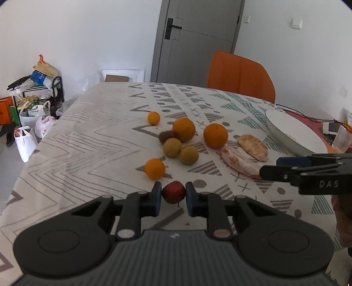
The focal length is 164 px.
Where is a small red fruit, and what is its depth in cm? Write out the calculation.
Pixel: (173, 191)
Edge pixels: (166, 201), (182, 183)
Span in pixels = √((182 − 166)² + (201 − 183)²) = 24 px
Real span ≈ 2.1 cm
Distance = focal length × real span ÷ span in pixels = 164 × 2.1 ÷ 24 = 14.4 cm
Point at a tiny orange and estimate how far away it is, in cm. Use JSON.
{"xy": [153, 118], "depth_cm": 28.5}
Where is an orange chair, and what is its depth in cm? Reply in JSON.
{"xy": [241, 77], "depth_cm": 83.8}
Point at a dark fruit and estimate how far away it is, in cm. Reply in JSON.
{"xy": [165, 136], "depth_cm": 24.6}
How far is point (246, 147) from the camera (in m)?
0.281
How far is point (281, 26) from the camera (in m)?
0.848
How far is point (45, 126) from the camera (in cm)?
106.8
